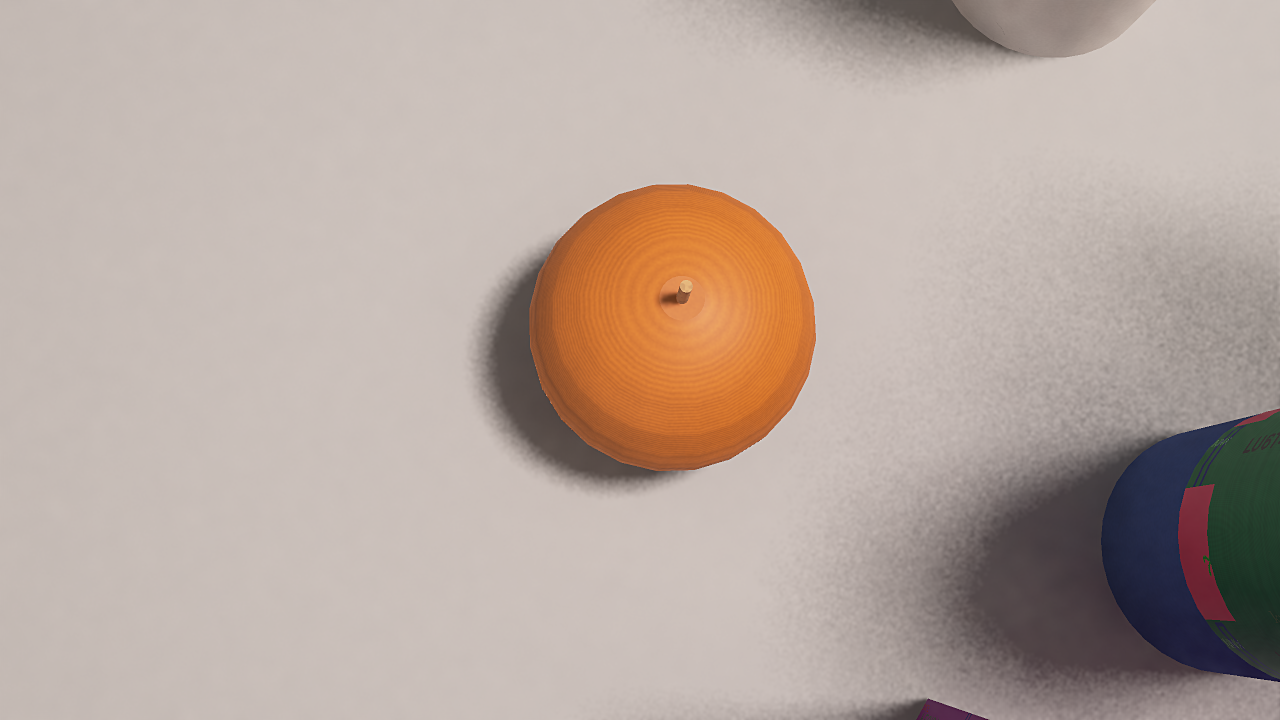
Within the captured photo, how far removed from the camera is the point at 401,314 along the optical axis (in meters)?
0.304

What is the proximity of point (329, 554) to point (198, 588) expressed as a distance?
0.032m

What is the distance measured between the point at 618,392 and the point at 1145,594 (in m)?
0.134

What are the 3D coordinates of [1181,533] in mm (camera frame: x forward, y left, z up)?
(261, -116, -37)

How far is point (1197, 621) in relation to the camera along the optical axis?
263mm

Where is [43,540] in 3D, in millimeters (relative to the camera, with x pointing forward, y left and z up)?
(290, 142, -43)

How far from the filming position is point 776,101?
318 mm

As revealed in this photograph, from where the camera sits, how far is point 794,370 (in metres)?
0.259

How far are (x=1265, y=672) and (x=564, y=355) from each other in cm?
16.2

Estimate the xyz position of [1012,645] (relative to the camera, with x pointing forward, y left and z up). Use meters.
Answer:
(0.296, -0.091, -0.069)

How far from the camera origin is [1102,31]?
311mm

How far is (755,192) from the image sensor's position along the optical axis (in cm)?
31.4

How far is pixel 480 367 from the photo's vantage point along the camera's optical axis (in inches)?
11.90

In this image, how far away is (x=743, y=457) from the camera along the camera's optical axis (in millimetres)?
301

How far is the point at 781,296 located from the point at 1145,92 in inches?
5.44

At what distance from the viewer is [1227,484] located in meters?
0.246

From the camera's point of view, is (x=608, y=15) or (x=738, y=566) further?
(x=608, y=15)

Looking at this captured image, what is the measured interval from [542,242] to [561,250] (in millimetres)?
47

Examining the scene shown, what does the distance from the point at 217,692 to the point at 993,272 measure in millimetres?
217

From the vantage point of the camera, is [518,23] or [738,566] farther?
[518,23]
